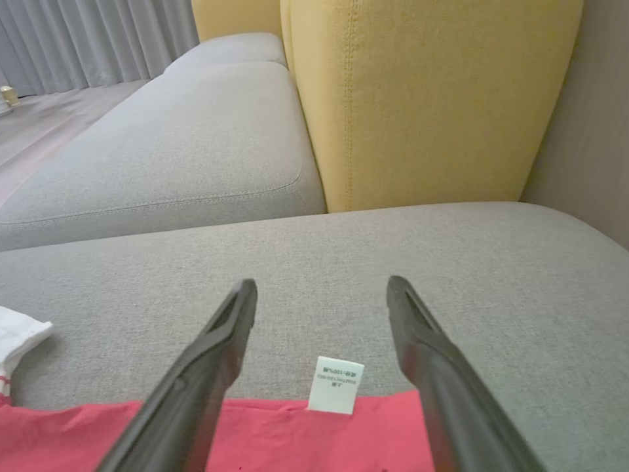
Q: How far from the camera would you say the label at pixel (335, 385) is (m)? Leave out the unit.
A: 0.177
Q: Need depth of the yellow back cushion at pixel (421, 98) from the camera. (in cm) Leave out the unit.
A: 38.3
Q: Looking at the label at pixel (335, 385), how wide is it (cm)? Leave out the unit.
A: 2.5
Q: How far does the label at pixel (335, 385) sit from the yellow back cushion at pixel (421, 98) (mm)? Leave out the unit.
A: 354
